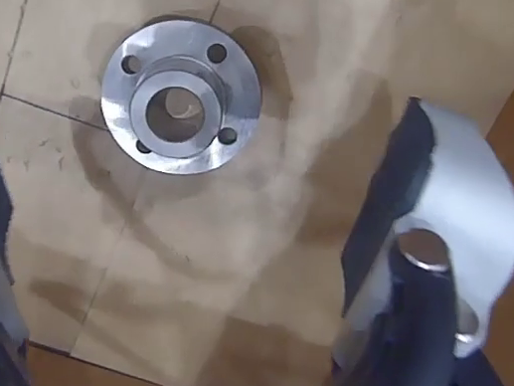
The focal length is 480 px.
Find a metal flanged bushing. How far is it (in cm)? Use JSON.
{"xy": [178, 86], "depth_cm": 15.7}
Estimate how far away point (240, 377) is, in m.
0.219
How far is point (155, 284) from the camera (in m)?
0.202
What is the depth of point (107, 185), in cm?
18.6
